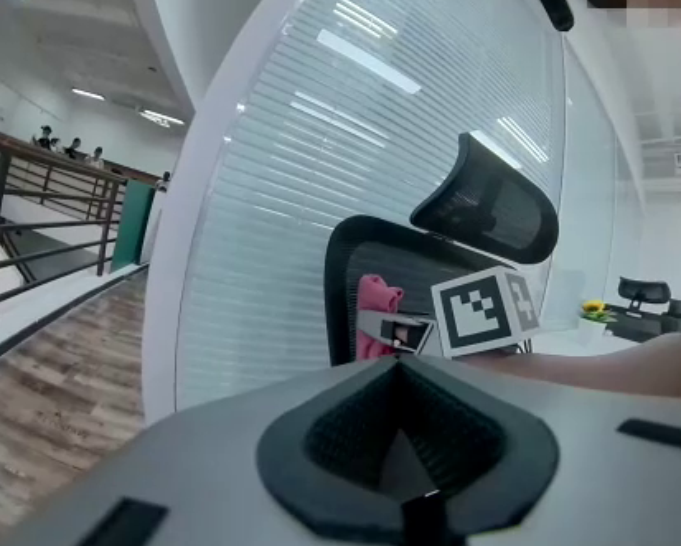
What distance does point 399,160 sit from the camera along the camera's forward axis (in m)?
0.467

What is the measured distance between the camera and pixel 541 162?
66.1 centimetres

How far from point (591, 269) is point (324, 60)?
5.302 ft

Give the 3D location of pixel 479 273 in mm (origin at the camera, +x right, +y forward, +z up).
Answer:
(119, 196, -3)

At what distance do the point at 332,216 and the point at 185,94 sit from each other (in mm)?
3164

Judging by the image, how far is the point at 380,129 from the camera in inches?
17.23

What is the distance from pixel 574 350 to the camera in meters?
0.581

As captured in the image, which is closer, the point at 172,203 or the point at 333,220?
the point at 172,203

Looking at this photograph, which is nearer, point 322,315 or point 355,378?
point 355,378

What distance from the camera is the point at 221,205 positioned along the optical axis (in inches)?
14.34

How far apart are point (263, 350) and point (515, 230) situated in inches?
20.40

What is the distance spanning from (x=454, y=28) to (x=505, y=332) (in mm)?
799

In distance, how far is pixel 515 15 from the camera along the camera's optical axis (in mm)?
505

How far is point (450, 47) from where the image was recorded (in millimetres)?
451

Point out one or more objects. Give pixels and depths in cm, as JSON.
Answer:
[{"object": "chair", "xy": [406, 273], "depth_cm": 40.8}]

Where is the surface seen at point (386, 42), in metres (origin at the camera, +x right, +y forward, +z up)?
(0.080, 0.395, 0.502)

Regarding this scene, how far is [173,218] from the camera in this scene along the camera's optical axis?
0.336 meters

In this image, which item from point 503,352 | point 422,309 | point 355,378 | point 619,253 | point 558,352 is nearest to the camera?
point 355,378
